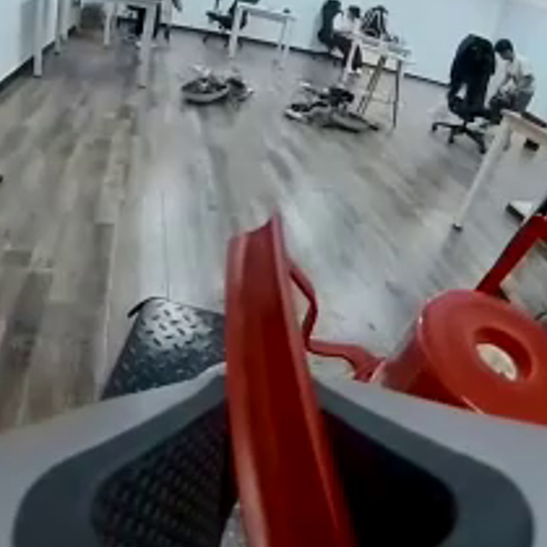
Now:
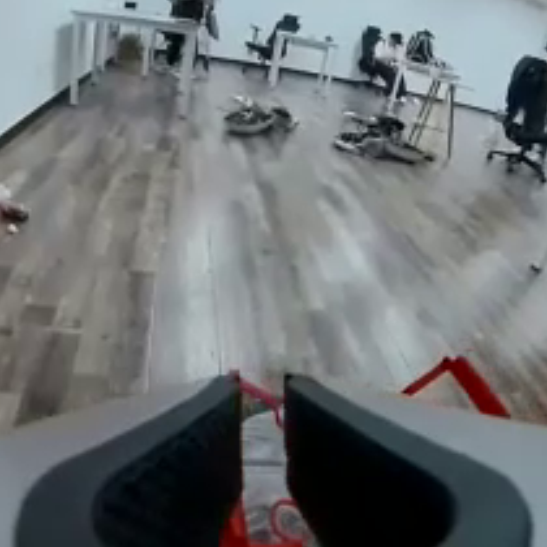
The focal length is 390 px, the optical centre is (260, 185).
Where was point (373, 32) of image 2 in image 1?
[333, 5]
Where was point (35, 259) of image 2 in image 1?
[11, 214]
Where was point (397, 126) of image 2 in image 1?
[346, 97]
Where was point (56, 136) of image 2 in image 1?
[23, 105]
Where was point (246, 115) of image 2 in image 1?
[202, 85]
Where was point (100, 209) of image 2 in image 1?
[66, 171]
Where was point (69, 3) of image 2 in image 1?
out of view
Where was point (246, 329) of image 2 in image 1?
[192, 269]
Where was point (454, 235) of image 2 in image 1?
[388, 199]
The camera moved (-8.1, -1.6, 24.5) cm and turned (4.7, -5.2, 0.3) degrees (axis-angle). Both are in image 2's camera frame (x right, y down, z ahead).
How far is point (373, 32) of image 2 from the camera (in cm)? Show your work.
Same point in image 1: (333, 5)
Lens distortion: too large to triangulate
Estimated depth ≈ 577.5 cm
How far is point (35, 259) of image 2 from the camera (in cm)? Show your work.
Same point in image 1: (11, 214)
Lens distortion: too large to triangulate
Estimated depth ≈ 123.9 cm
